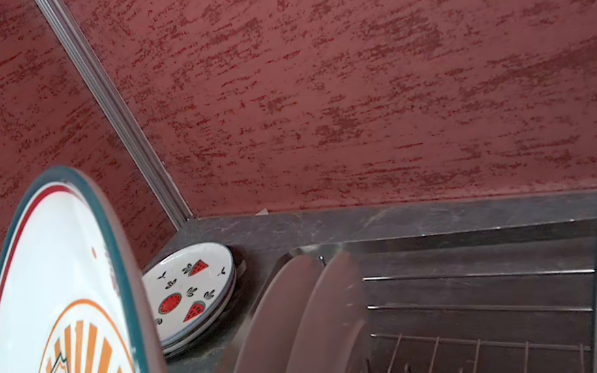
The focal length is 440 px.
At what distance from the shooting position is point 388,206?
25.41 inches

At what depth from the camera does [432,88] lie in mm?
559

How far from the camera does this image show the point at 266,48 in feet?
2.02

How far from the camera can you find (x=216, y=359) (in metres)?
0.53

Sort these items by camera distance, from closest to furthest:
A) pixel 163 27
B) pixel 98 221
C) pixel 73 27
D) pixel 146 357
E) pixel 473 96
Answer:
1. pixel 146 357
2. pixel 98 221
3. pixel 473 96
4. pixel 163 27
5. pixel 73 27

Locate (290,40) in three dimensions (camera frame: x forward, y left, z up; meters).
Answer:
(0.594, 0.017, 0.176)

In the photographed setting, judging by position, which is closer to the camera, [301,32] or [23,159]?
[301,32]

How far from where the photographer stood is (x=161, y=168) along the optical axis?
89.5 cm

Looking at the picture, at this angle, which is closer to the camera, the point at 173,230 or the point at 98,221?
the point at 98,221

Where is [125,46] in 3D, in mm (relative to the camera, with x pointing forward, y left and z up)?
(740, 306, 236)

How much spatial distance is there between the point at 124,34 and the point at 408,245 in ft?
1.79

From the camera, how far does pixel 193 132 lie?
0.79m

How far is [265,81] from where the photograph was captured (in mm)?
650

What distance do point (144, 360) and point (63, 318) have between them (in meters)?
0.10

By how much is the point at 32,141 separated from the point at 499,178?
70.7 centimetres

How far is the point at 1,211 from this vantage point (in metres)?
0.65

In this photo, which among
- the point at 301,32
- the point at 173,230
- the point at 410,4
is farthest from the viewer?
the point at 173,230

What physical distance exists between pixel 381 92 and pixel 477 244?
0.633ft

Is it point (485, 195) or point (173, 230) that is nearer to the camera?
point (485, 195)

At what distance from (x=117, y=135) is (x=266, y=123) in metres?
0.35

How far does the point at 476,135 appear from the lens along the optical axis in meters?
0.57

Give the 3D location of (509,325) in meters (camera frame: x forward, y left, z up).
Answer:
(0.430, -0.166, -0.110)

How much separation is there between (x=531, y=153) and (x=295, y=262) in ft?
1.18
